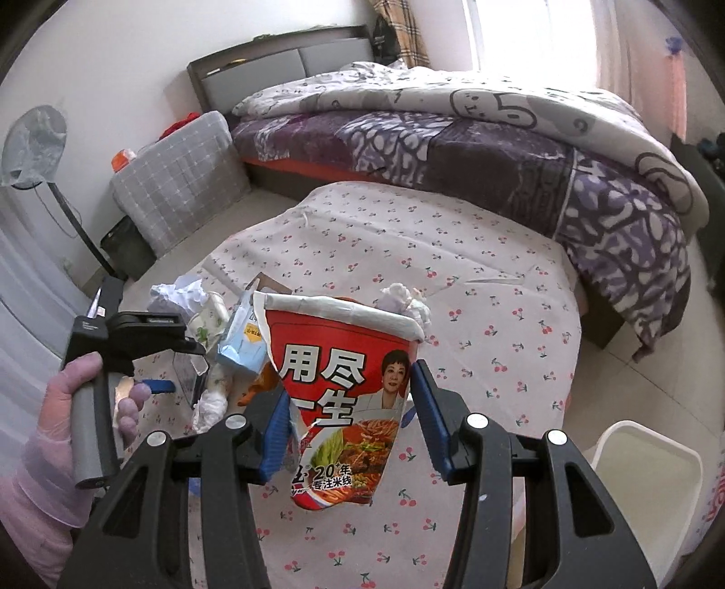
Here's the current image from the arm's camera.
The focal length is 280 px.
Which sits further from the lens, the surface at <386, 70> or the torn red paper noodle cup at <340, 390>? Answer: Farther: the surface at <386, 70>
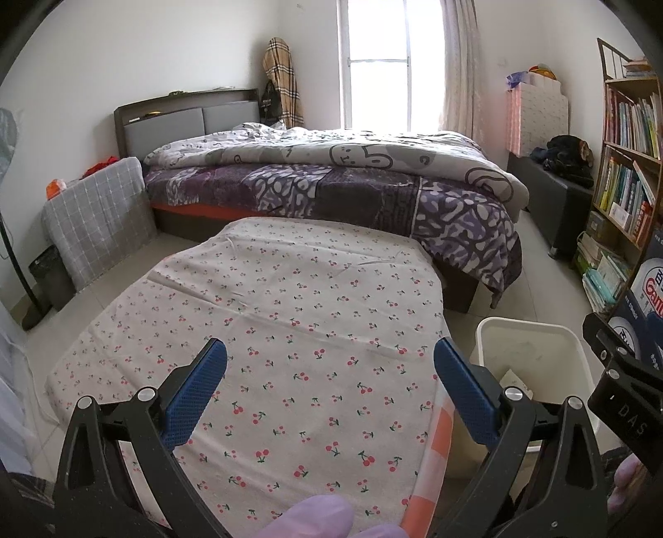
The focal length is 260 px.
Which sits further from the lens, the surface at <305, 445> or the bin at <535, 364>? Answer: Farther: the bin at <535, 364>
